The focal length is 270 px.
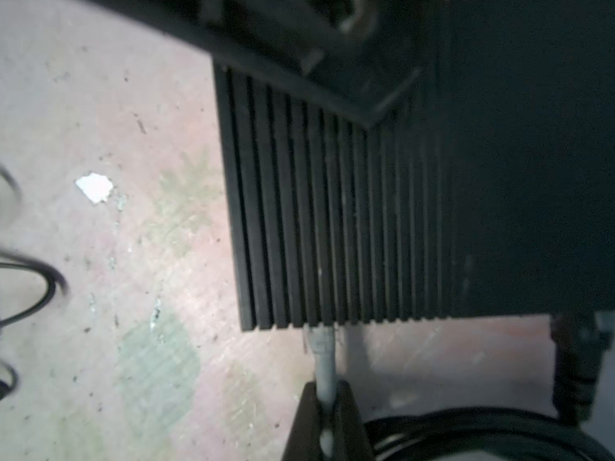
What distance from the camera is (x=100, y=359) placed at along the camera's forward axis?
0.104 meters

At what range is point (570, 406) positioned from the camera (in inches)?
3.03

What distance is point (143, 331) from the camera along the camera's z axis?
0.330 ft

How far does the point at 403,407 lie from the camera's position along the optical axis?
0.092 metres

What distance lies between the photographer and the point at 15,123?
97 millimetres

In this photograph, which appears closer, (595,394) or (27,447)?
(595,394)

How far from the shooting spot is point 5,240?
10.3 cm

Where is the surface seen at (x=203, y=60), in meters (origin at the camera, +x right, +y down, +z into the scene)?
(-0.032, -0.049, 0.088)

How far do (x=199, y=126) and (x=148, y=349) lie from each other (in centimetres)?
7.6

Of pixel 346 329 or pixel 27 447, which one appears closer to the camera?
pixel 346 329

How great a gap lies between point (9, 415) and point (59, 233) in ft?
0.243

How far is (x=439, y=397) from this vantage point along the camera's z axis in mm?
90

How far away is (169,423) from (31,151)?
101 mm

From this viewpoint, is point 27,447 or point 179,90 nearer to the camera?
point 179,90

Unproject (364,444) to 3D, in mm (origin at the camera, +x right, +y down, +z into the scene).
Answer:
(14, 50, 64)

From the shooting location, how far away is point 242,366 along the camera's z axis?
98 mm

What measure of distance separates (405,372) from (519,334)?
3.9 cm
